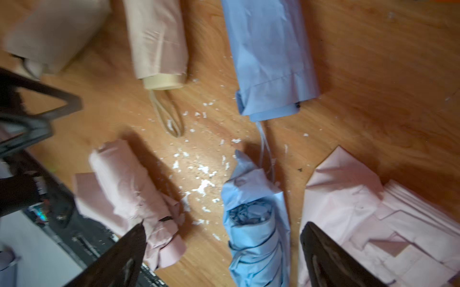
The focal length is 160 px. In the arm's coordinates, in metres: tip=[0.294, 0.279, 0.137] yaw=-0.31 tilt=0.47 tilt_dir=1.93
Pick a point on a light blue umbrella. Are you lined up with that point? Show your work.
Light blue umbrella: pixel (254, 238)
Where the gripper would land: (244, 193)
Error right in the image: about 0.010 m
Error up in the image: about -0.046 m
Image right, in the arm's axes = (cos(yaw), sin(yaw)) = (cos(-0.31), sin(-0.31)) = (0.952, -0.305)
Image up, in the arm's axes = (-sin(yaw), cos(yaw)) = (0.305, 0.952)
Move = error right * image right + error up * image up = 0.010 * (0.952, -0.305) + (-0.046) * (0.305, 0.952) = (-0.005, -0.047) m
Target = tip + move = (0.294, 0.279) + (-0.005, -0.047) = (0.289, 0.232) m
Length of the move = sqrt((-0.005)^2 + (-0.047)^2) = 0.047 m
Lined up (within 0.02 m)? 0.047 >= 0.02, so no
